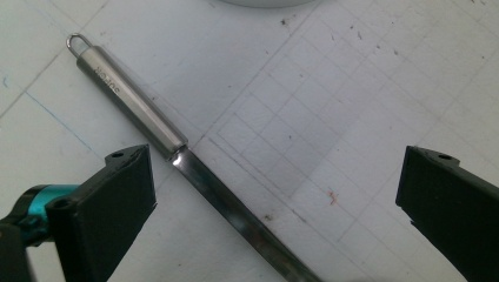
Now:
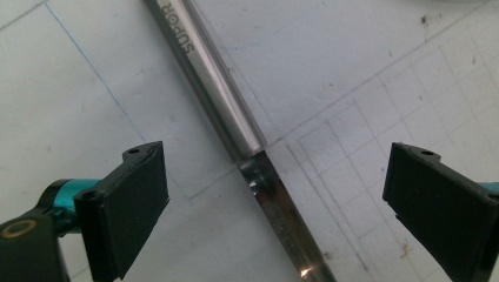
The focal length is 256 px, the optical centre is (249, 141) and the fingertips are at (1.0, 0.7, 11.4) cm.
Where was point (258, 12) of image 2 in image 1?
[164, 54]
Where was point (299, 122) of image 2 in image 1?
[214, 120]
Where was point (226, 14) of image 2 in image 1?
[142, 62]
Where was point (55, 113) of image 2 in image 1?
[43, 162]
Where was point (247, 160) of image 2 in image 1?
[174, 154]
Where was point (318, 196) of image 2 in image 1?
[245, 171]
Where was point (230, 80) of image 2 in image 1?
[151, 104]
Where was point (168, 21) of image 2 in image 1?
[101, 78]
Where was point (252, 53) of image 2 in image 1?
[167, 82]
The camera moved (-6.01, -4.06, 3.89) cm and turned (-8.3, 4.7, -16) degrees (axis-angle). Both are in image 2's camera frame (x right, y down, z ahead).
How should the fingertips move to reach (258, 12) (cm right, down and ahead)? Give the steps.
Same point in image 1: (164, 54)
Lens distortion: small
Corrected for the turn = (164, 54) rotated by (8.3, -4.7, 16) degrees = (169, -19)
Shift in x = 169 − 258 = -89 px
Pixels from centre = 169 − 249 = -80 px
Depth = (focal length × move right − pixels from centre × move ahead) / shift = (256 × (-6.01) − (-80) × 3.89) / (-89) = (-1538.56 − (-311.2)) / (-89) = -1227.36 / (-89) = 13.8 cm
Right of the camera = (x − centre x) × depth / focal length = (258 − 249) × 13.8 / 256 = 0.5 cm
Down from the camera = (y − centre y) × depth / focal length = (12 − 141) × 13.8 / 256 = -7.0 cm
Offset = (right, down, depth) − fingertips = (0.5, -7.0, 13.8) − (1.0, 0.7, 11.4) = (-0.5, -7.7, 2.4) cm
Between the fingers? no
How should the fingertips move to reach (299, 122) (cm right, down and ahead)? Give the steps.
Same point in image 1: (214, 120)
Lens distortion: small
Corrected for the turn = (214, 120) rotated by (8.3, -4.7, 16) degrees = (204, 70)
Shift in x = 204 − 299 = -95 px
Pixels from centre = 204 − 249 = -45 px
Depth = (focal length × move right − pixels from centre × move ahead) / shift = (256 × (-6.01) − (-45) × 3.89) / (-95) = (-1538.56 − (-175.05)) / (-95) = -1363.51 / (-95) = 14.4 cm
Right of the camera = (x − centre x) × depth / focal length = (299 − 249) × 14.4 / 256 = 2.8 cm
Down from the camera = (y − centre y) × depth / focal length = (122 − 141) × 14.4 / 256 = -1.1 cm
Offset = (right, down, depth) − fingertips = (2.8, -1.1, 14.4) − (1.0, 0.7, 11.4) = (1.8, -1.8, 3.0) cm
Between the fingers? no
